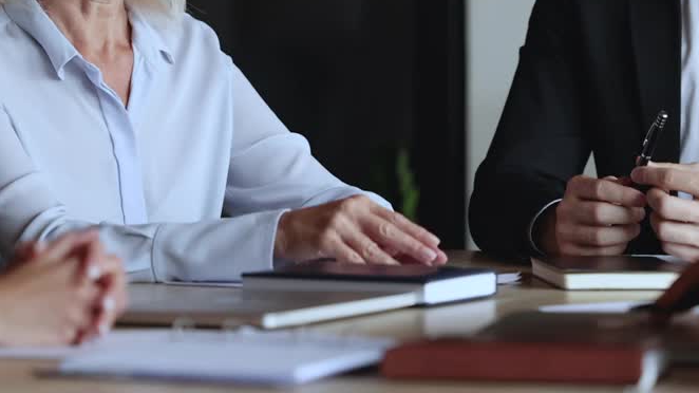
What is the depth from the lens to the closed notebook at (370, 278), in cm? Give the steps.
Opposite edges: (242, 278), (496, 287)
Actual size parallel to the image plane ≈ 23.5 cm
Size in the image = √((496 - 242)² + (287 - 278)²) = 254 px
Focal length ≈ 3250 px
Distance = focal length · actual size / size in the image = 3250 · 23.5 / 254 = 300.7 cm
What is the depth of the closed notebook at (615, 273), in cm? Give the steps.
Opposite edges: (531, 273), (679, 273)
Actual size parallel to the image plane ≈ 14.0 cm
Size in the image = 679 - 531 = 148 px
Distance = focal length · actual size / size in the image = 3250 · 14.0 / 148 = 307.4 cm
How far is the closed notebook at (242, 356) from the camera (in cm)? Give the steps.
Opposite edges: (60, 360), (381, 358)
Actual size parallel to the image plane ≈ 27.0 cm
Size in the image = √((381 - 60)² + (360 - 358)²) = 321 px
Distance = focal length · actual size / size in the image = 3250 · 27.0 / 321 = 273.4 cm
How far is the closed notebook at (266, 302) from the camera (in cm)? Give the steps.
Opposite edges: (126, 296), (413, 305)
Actual size parallel to the image plane ≈ 25.8 cm
Size in the image = √((413 - 126)² + (305 - 296)²) = 287 px
Distance = focal length · actual size / size in the image = 3250 · 25.8 / 287 = 292.2 cm
